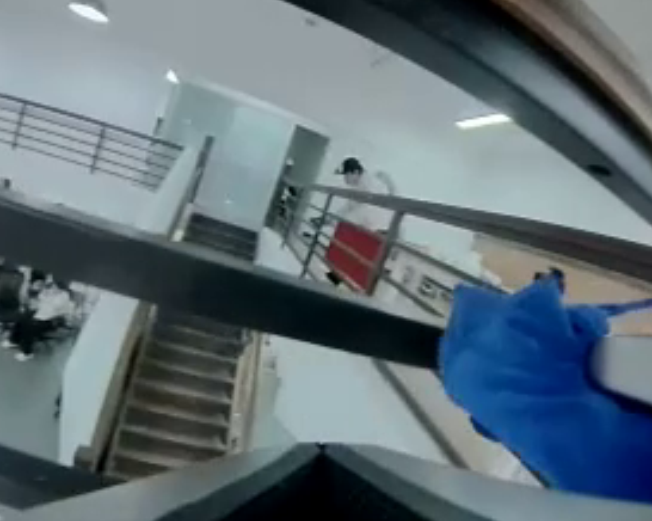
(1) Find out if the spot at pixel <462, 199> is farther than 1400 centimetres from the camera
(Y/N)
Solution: N
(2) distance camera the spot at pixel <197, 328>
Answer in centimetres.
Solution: 452.2 centimetres
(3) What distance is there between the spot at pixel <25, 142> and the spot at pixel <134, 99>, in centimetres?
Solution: 209.1 centimetres
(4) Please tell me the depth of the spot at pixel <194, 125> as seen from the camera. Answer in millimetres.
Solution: 7090 millimetres
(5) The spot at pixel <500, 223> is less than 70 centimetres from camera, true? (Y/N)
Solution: N
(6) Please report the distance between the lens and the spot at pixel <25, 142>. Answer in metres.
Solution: 4.907 metres
